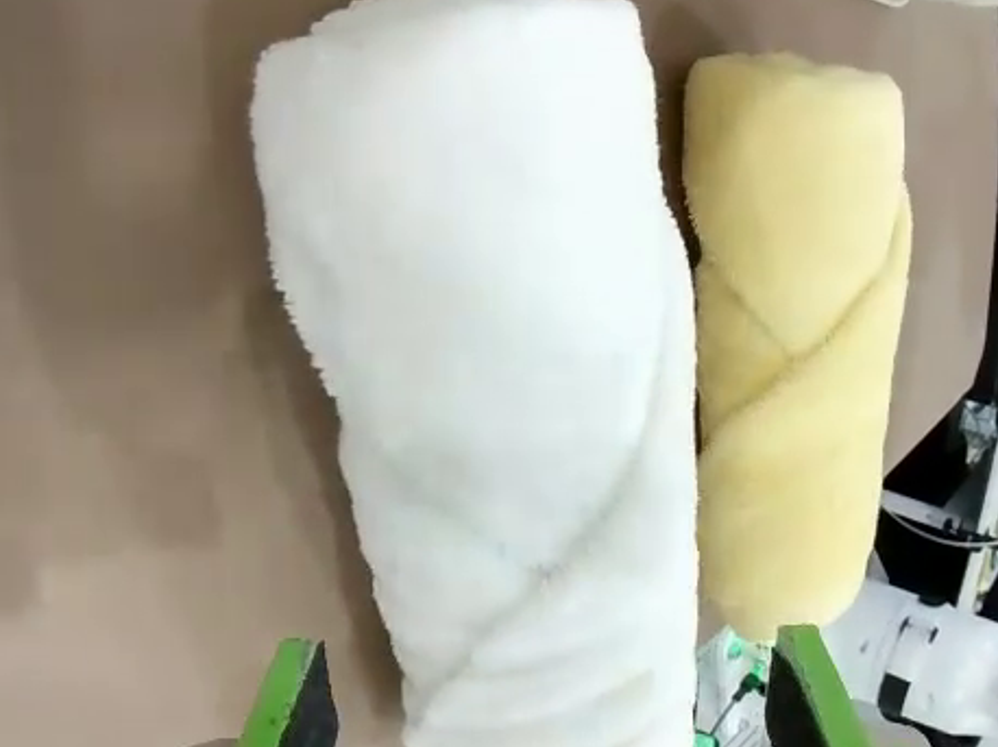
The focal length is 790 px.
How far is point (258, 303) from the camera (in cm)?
16.9
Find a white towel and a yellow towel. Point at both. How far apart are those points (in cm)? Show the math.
White towel: pixel (480, 255), depth ≈ 12.8 cm
Yellow towel: pixel (794, 142), depth ≈ 22.0 cm
Offset in the image plane ≈ 10.5 cm
Depth offset = 22.0 − 12.8 = 9.2 cm
Straight-line distance = √(offset in the image plane² + depth offset²) = √(10.5² + 9.2²) = 14.0 cm
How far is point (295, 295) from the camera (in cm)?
14.4
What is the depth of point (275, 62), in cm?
12.5
